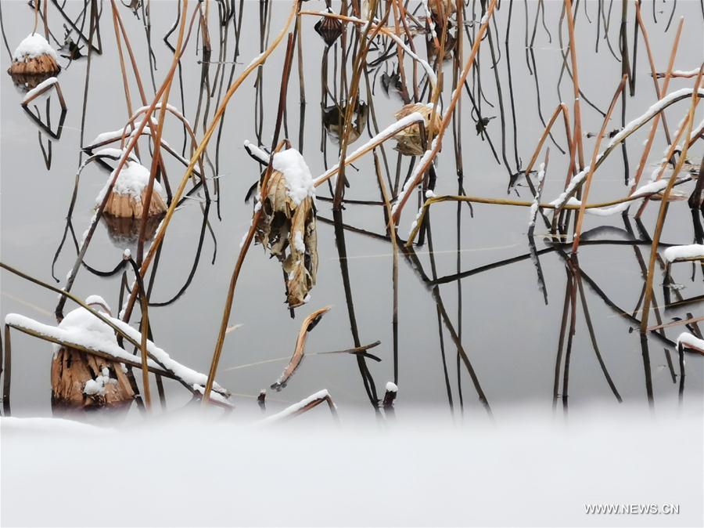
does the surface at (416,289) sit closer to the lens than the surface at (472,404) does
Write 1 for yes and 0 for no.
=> 0
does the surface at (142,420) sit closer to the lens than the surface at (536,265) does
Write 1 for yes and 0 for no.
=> 1
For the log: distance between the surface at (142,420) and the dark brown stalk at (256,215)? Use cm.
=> 35 centimetres
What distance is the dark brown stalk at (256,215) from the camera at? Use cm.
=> 164 centimetres
